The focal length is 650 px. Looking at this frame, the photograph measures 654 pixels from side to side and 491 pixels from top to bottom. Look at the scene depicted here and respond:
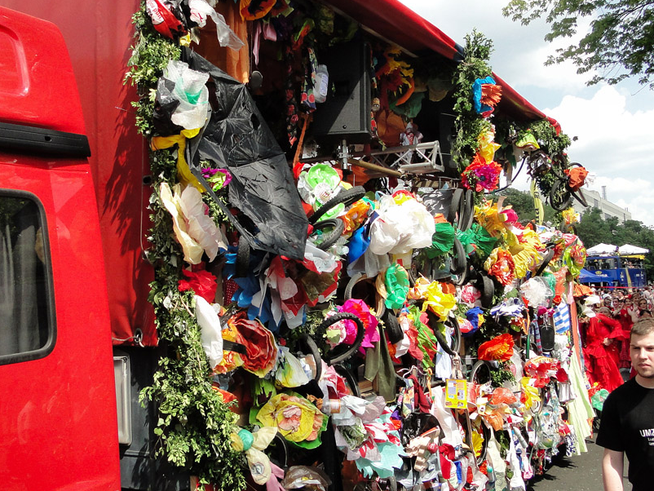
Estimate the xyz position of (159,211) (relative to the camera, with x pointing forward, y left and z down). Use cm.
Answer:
(266, 69, -14)

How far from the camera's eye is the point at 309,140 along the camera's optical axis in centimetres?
478

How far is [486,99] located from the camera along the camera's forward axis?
18.5 ft

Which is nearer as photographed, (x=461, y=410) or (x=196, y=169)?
(x=196, y=169)

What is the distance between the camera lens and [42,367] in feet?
6.94

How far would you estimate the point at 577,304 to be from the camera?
30.5 feet

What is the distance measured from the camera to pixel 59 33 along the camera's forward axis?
8.09 ft

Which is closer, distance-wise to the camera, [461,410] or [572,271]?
[461,410]

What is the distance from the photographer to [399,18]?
14.4 feet

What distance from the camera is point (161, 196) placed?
263 centimetres

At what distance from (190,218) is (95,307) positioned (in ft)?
1.81

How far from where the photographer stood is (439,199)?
5618 millimetres

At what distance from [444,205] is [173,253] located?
133 inches

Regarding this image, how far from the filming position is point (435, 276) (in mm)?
5302

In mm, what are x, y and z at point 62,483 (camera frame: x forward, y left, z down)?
(2115, 871, 782)

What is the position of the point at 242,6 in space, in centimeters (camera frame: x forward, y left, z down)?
(352, 46, -131)

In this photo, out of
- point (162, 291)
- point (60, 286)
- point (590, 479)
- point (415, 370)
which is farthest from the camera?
point (590, 479)

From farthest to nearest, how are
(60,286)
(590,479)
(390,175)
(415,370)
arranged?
(590,479)
(390,175)
(415,370)
(60,286)

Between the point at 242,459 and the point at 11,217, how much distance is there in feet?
4.80

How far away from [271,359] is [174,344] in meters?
0.54

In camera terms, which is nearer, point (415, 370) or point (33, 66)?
point (33, 66)

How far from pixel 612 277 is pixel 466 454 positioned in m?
31.5

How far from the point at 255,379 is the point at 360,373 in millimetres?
1143
